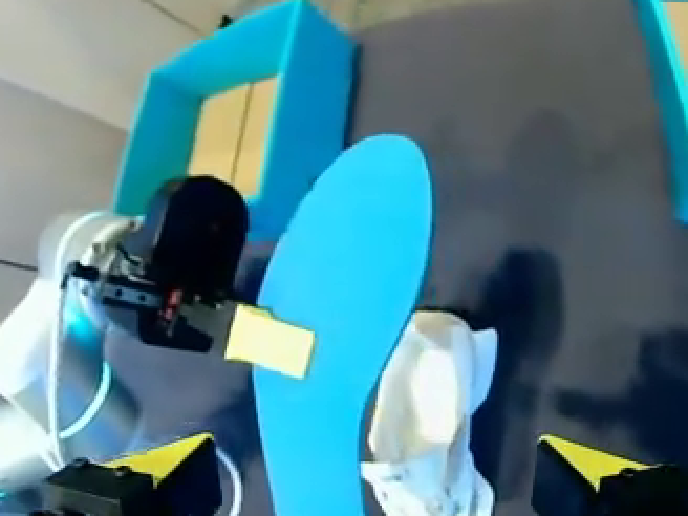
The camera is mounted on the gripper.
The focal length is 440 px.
How far is it from the point at [617, 173] over to the insole @ [338, 357]?
(A) 17.7 cm
(B) 37.3 cm
(C) 25.7 cm
B
Which is nearer in depth, the point at [292, 34] or the insole @ [338, 357]?
(A) the insole @ [338, 357]
(B) the point at [292, 34]
A
Which is at less depth: the point at [496, 407] or the point at [212, 473]?
(A) the point at [212, 473]
(B) the point at [496, 407]
A
What's the depth to the point at [617, 173]?
(A) 39.1 cm
(B) 21.6 cm
A
Tell me how far into the scene the point at [347, 395] sits, measured from the camera.
(A) 9.1 cm
(B) 38.6 cm
(C) 4.4 cm
(D) 18.7 cm
D
The point at [254, 498] — depth?
(A) 56.5 cm
(B) 21.9 cm
(C) 35.2 cm
A
